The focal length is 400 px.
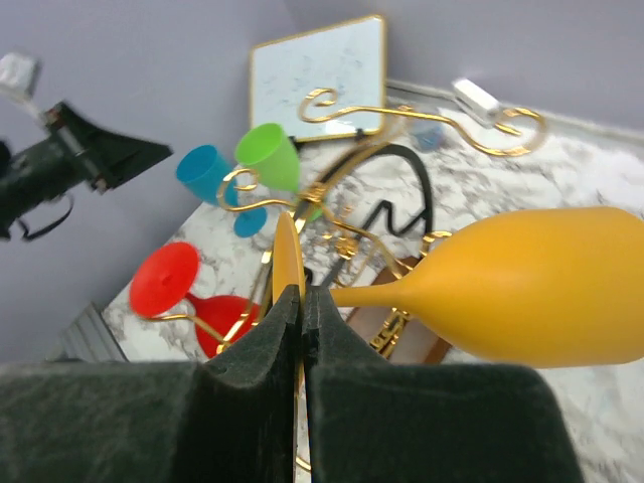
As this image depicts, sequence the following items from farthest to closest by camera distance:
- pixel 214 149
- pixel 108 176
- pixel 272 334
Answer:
pixel 214 149 → pixel 108 176 → pixel 272 334

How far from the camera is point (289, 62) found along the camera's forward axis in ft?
2.59

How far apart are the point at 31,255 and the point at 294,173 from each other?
518 mm

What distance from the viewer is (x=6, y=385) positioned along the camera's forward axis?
0.03m

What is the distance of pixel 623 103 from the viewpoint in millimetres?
523

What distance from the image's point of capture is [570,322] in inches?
6.37

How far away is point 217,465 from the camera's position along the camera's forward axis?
36 millimetres

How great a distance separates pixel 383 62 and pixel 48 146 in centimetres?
53.5

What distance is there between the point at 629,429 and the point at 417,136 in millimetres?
465

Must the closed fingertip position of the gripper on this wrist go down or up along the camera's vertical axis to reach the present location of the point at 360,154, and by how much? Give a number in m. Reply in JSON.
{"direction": "up", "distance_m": 0.091}

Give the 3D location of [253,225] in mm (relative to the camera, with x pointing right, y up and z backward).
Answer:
(-133, 33, -745)

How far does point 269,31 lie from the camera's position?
33.20 inches

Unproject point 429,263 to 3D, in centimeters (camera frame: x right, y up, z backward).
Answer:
(4.9, -0.9, -18.5)

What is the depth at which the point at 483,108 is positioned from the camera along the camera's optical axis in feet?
2.05

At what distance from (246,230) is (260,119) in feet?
0.82

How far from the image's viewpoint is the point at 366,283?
585 millimetres

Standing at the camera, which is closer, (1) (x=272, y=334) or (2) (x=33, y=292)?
(1) (x=272, y=334)

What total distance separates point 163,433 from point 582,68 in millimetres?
659

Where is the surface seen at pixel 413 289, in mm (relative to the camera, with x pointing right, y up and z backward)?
(40, -21, -178)

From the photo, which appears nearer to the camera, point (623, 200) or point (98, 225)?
point (623, 200)

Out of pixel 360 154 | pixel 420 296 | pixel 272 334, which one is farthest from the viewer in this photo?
pixel 360 154

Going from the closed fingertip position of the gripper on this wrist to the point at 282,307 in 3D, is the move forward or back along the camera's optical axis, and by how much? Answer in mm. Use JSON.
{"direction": "back", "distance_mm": 32}

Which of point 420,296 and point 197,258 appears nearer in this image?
point 420,296

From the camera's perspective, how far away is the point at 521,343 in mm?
168

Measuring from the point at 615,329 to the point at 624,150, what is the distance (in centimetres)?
49.0

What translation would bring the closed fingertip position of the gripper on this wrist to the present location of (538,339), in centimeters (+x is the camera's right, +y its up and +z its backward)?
(9.8, -2.2, -1.7)

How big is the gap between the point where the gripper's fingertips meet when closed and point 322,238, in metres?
0.52
